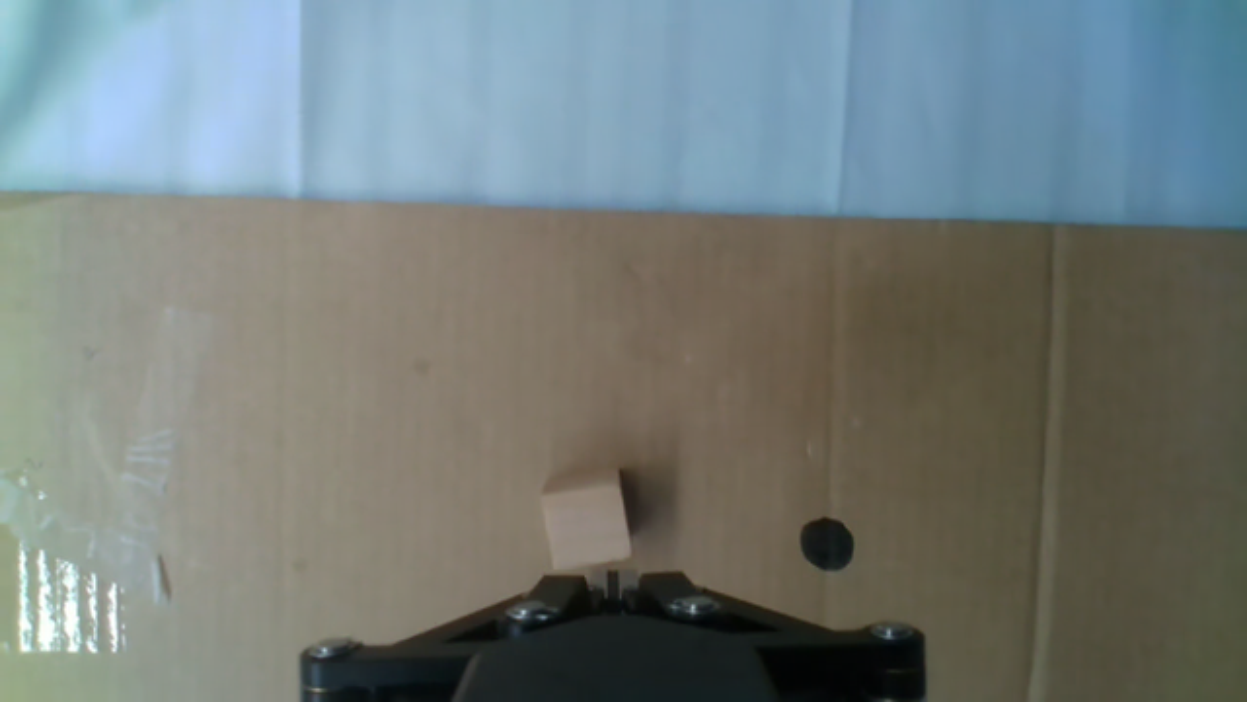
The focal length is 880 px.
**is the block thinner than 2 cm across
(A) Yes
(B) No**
B

